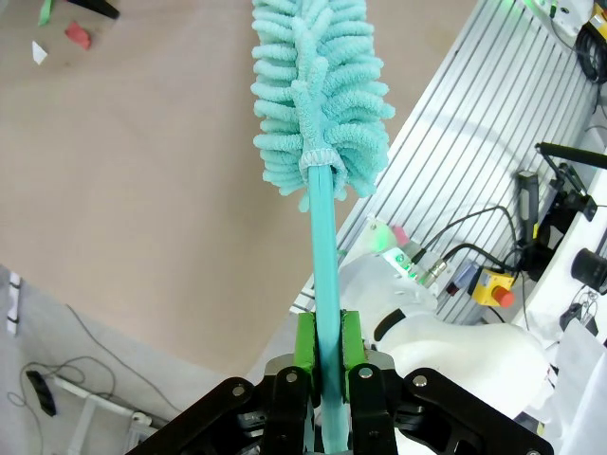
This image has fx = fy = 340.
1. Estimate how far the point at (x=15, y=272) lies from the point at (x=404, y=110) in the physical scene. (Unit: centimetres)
approx. 62.2 cm
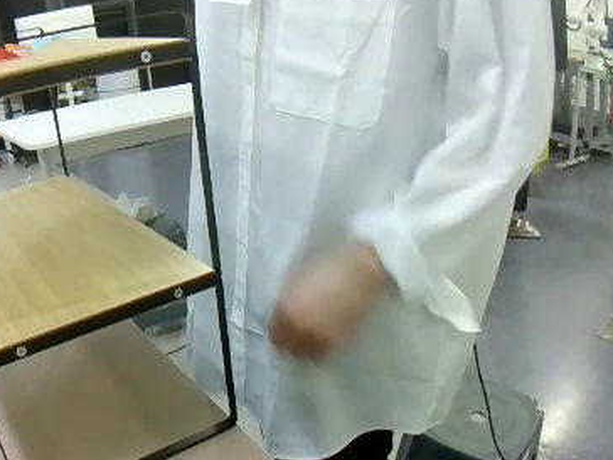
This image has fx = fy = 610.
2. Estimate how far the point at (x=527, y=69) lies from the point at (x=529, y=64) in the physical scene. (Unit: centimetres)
approx. 0.5 cm
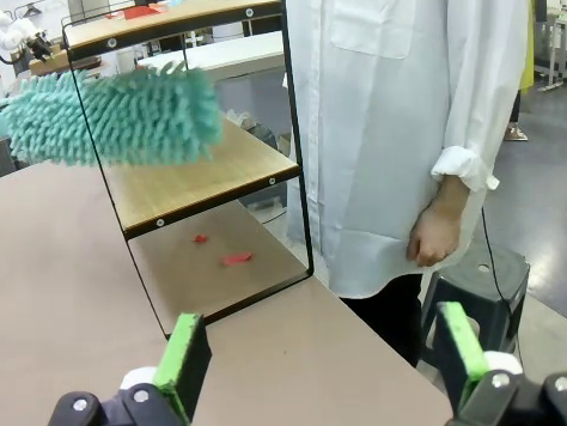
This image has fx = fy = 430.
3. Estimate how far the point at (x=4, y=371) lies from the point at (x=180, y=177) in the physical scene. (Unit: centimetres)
approx. 35.0 cm
